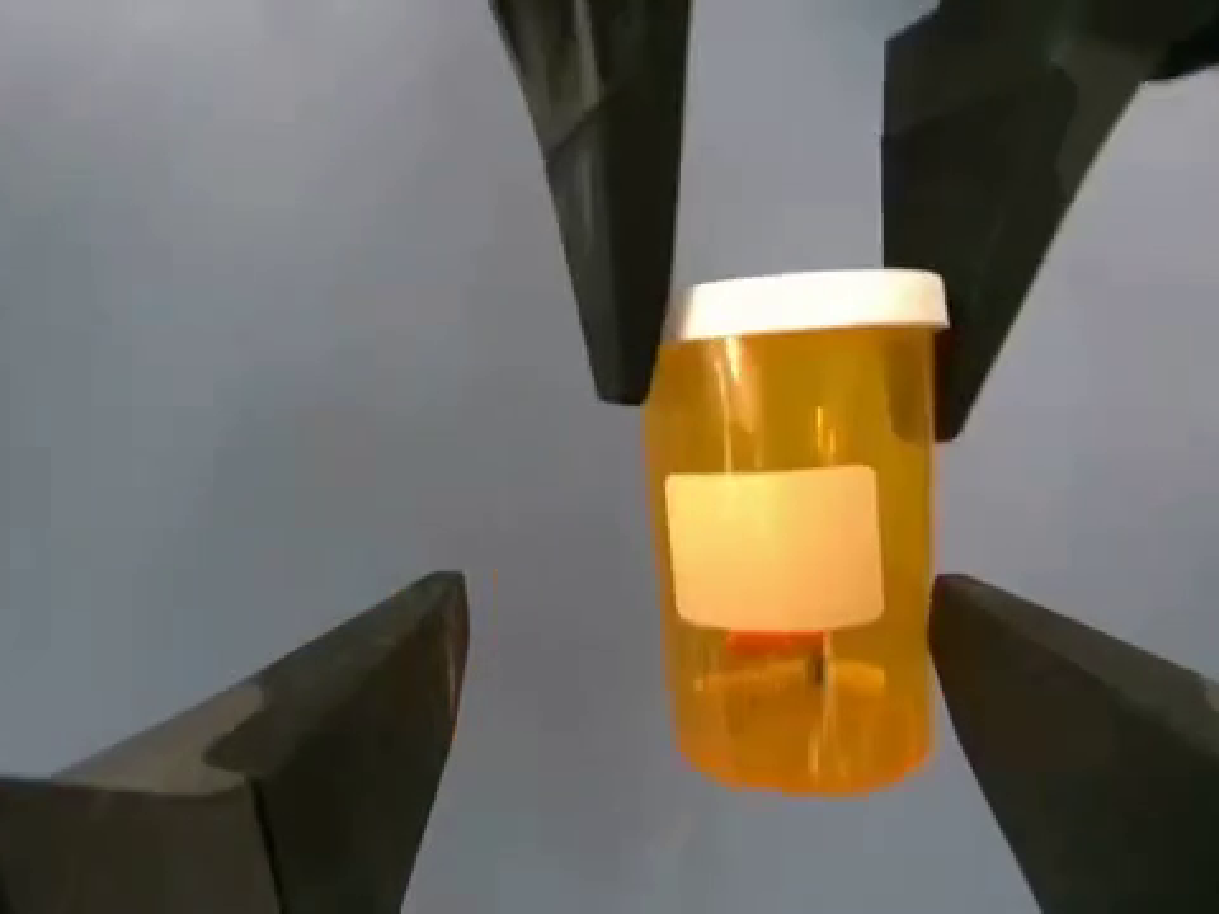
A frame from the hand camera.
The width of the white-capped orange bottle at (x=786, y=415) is 3.6 cm.
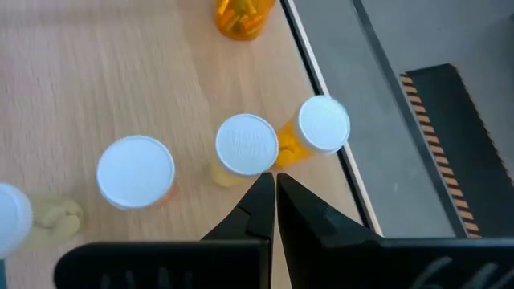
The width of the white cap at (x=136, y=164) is 2.6 cm.
